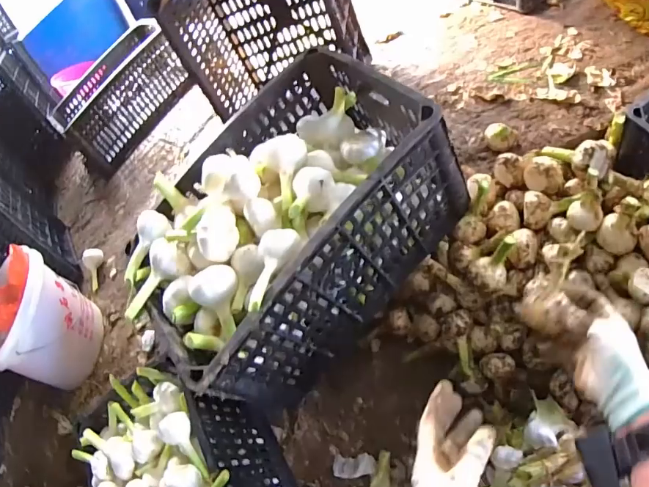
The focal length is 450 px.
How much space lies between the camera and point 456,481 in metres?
0.328

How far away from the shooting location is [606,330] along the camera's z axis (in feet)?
1.249

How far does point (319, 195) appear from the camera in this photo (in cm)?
57.1

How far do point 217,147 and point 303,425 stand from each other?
1.578ft

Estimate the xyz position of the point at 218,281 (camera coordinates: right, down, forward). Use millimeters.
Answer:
(-130, 43, 539)

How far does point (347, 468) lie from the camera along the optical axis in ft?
2.317

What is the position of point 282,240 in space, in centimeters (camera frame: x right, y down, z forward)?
(-5.0, -0.4, 52.9)

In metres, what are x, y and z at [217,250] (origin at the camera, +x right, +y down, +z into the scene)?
(-0.137, 0.007, 0.559)

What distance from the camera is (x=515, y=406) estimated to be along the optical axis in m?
0.606

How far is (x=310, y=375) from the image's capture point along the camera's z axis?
0.677 meters

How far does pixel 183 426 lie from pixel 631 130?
802 millimetres

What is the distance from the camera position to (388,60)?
0.980m

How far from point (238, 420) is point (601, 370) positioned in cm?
55.4

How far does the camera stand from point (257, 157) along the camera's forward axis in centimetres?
63.4

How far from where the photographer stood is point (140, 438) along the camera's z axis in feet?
1.949
